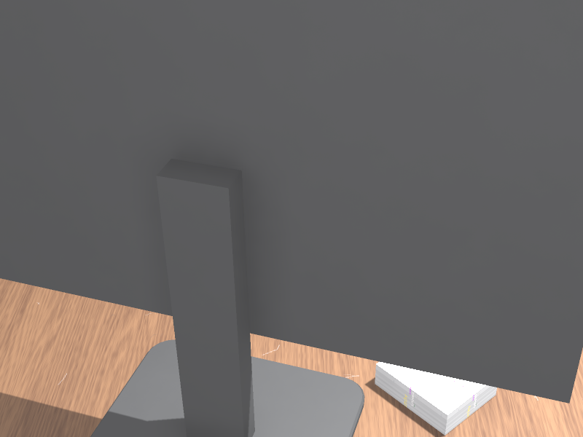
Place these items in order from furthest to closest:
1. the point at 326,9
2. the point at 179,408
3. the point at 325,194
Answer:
1. the point at 179,408
2. the point at 325,194
3. the point at 326,9

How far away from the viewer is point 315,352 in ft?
2.845

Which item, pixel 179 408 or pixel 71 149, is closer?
pixel 71 149

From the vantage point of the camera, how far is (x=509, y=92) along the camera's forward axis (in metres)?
0.523

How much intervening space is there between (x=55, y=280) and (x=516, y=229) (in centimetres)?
39.6

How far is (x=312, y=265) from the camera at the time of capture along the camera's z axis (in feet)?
2.120

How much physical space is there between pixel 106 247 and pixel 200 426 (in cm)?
17.8

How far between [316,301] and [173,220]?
12.6cm

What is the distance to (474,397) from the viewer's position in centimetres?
78.4

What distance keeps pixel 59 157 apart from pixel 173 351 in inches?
10.45

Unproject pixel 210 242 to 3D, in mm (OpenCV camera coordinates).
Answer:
(-58, 18, 631)

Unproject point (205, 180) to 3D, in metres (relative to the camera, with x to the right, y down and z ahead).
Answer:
(-0.060, -0.027, 0.607)

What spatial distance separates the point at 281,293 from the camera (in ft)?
2.203

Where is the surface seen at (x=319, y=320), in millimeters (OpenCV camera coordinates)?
(22, 79, 674)

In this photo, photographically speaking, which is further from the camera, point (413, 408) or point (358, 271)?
point (413, 408)

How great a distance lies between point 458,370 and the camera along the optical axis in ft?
2.153

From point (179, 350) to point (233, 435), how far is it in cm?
9.6

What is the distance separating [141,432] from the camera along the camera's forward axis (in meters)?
0.770

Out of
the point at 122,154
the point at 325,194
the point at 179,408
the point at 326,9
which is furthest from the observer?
the point at 179,408

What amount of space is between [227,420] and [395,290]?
0.203 meters

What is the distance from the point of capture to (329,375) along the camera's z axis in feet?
2.710

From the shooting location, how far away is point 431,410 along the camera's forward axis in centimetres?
77.6
